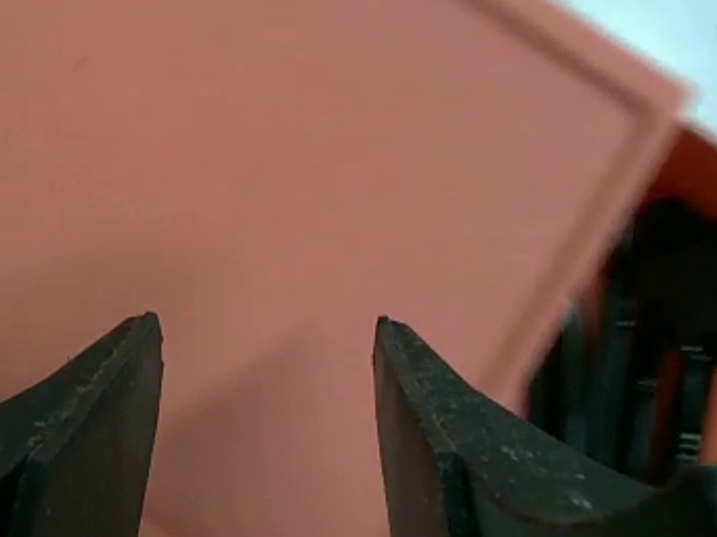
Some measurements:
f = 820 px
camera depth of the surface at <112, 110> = 20.9 cm.
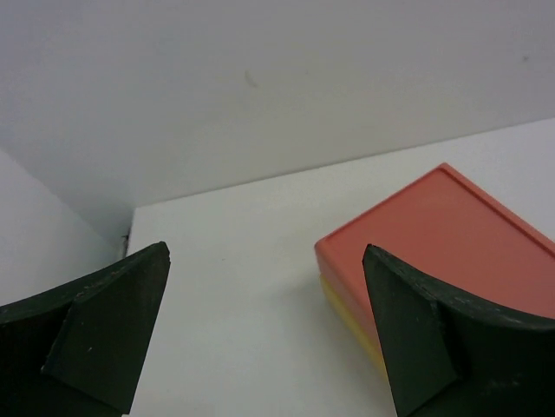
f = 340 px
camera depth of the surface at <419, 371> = 9.1 cm.
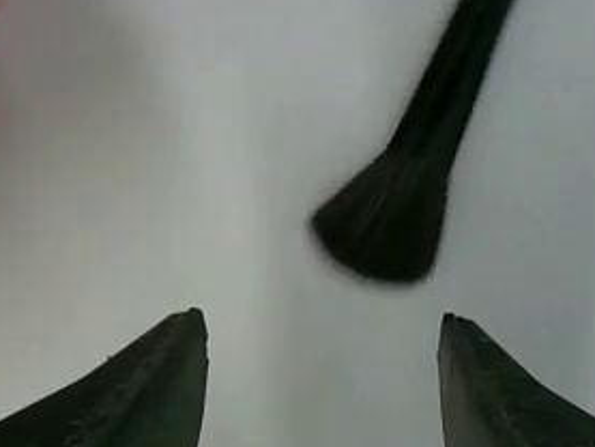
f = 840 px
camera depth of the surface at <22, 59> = 24.6 cm.
